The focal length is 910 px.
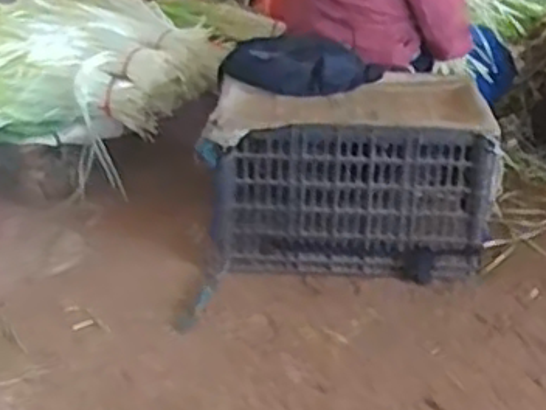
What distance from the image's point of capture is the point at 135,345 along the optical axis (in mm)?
1687

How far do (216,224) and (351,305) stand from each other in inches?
11.85

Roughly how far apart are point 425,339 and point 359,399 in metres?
0.19

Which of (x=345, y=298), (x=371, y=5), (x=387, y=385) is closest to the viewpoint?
(x=387, y=385)

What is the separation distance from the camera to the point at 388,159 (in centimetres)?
164.3

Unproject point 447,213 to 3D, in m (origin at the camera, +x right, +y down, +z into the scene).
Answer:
(0.324, 0.016, 1.670)

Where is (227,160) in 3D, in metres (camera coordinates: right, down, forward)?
(-0.083, -0.081, 1.668)

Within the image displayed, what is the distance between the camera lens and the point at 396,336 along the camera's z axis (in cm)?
156.5

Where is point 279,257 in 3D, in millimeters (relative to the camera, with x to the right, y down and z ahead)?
(14, 98, 1720)

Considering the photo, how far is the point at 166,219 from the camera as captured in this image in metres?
1.81

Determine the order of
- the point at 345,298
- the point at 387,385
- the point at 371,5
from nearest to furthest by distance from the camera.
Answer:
1. the point at 387,385
2. the point at 345,298
3. the point at 371,5

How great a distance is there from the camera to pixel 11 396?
1392 mm

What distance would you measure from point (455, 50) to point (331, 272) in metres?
0.68

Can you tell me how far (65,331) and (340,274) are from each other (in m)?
0.51

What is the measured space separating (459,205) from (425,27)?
0.51 m

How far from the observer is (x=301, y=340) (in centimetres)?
152.6

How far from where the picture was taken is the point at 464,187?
164.5 centimetres

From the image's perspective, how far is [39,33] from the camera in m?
1.92

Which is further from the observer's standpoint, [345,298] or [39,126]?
[39,126]

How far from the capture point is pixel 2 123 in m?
1.90

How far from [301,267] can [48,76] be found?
0.69 meters

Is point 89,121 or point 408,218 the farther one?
point 89,121

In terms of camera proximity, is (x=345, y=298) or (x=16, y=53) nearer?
(x=345, y=298)
